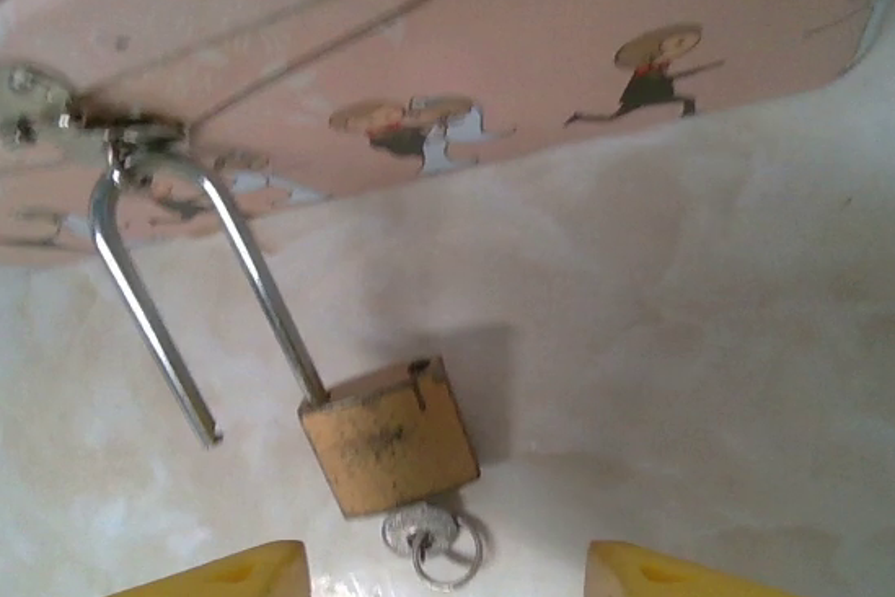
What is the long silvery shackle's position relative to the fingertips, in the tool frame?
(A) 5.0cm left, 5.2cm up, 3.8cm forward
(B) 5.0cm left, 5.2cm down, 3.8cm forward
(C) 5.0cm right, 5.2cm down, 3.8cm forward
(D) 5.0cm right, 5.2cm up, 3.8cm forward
(A)
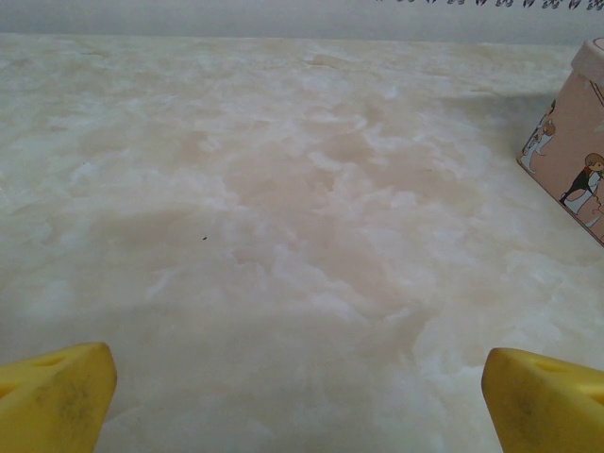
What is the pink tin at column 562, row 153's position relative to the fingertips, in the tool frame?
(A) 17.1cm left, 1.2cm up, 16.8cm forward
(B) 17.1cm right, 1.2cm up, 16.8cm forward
(B)
